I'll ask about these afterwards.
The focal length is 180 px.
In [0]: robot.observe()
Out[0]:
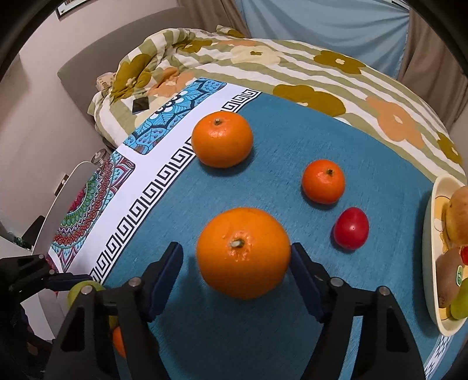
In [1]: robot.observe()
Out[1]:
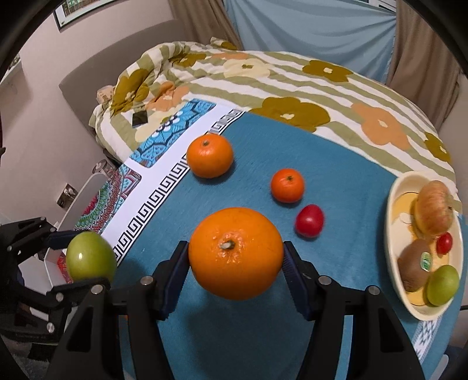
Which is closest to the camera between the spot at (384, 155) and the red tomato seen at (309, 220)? red tomato seen at (309, 220)
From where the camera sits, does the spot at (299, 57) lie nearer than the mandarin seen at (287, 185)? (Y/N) N
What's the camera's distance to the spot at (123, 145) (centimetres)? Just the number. 60.2
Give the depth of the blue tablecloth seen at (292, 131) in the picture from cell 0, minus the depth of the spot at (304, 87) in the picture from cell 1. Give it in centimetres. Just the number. -43.9
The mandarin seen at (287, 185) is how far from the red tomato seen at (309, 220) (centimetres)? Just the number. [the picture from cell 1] 4.2
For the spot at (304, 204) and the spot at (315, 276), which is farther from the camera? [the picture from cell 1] spot at (304, 204)
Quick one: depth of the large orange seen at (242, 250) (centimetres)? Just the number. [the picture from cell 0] 9.2
